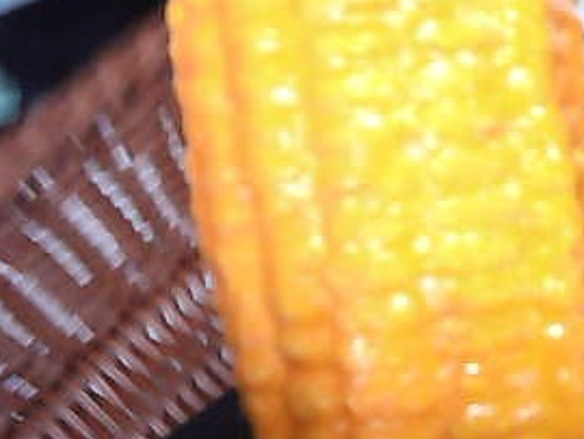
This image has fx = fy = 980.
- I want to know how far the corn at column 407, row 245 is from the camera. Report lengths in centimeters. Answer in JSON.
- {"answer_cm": 9.5}
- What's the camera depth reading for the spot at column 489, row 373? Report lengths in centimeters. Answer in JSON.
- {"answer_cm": 9.7}
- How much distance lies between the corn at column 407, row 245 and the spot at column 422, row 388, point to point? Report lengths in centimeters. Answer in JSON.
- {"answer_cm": 1.4}
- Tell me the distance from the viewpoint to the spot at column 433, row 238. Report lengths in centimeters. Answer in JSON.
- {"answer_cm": 9.5}
